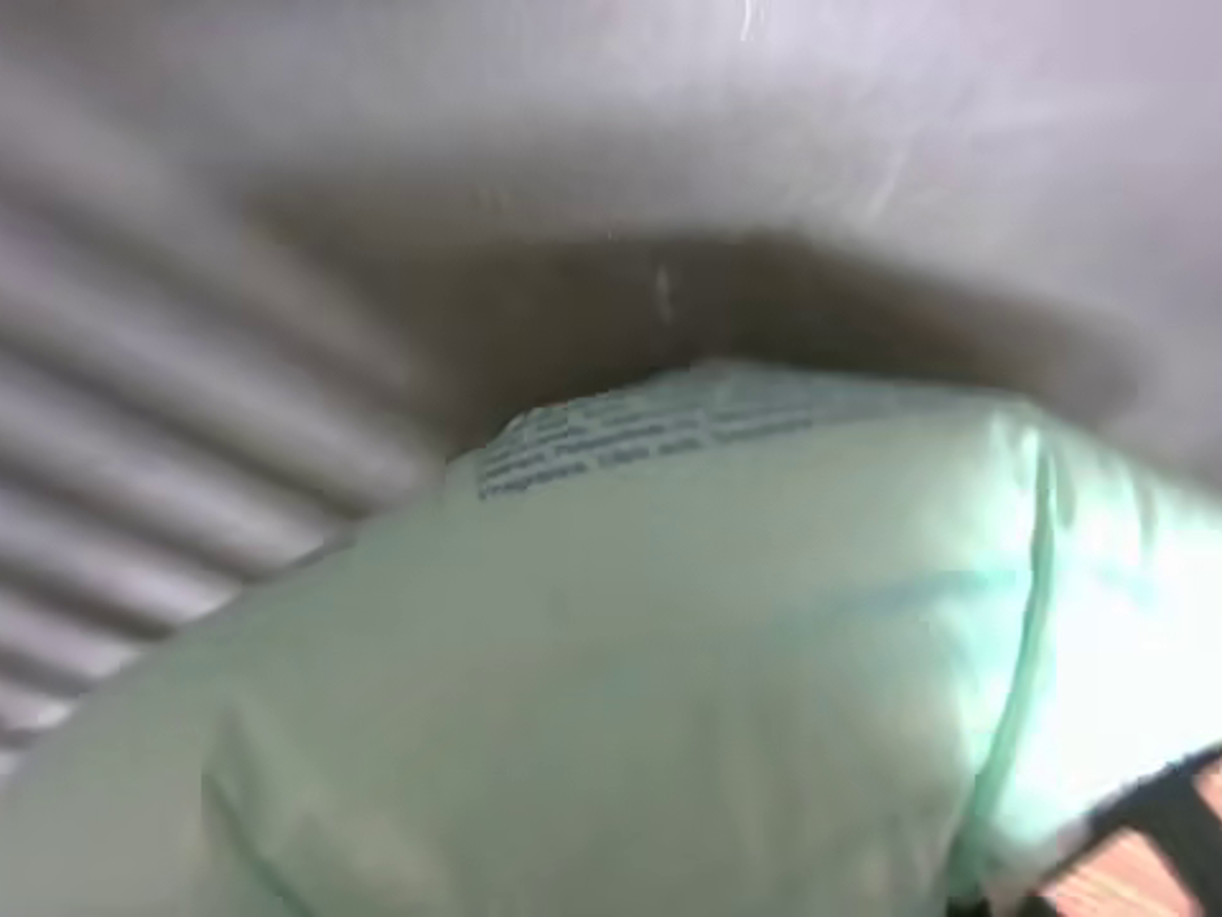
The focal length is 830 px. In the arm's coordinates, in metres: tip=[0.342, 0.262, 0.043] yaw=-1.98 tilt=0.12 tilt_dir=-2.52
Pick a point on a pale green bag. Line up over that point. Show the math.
Pale green bag: at (675, 666)
Spot straight below the gripper: (617, 506)
Error right in the image ≈ 0.002 m
Error up in the image ≈ 0.021 m, ignoring height (the point only appears below the landing spot because of the viewpoint)
Image right, in the arm's axes = (cos(yaw), sin(yaw)) = (cos(-1.98), sin(-1.98)) = (-0.398, -0.917)
Image up, in the arm's axes = (-sin(yaw), cos(yaw)) = (0.917, -0.398)
Move = error right × image right + error up × image up = 0.002 × (-0.398, -0.917) + 0.021 × (0.917, -0.398) = (0.018, -0.010) m
Goal = tip + move = (0.342, 0.262) + (0.018, -0.010) = (0.360, 0.252) m
Distance to move = √(0.018² + (-0.010)²) = 0.021 m
Lined up already (within 0.02 m)? 0.021 ≥ 0.02, so no
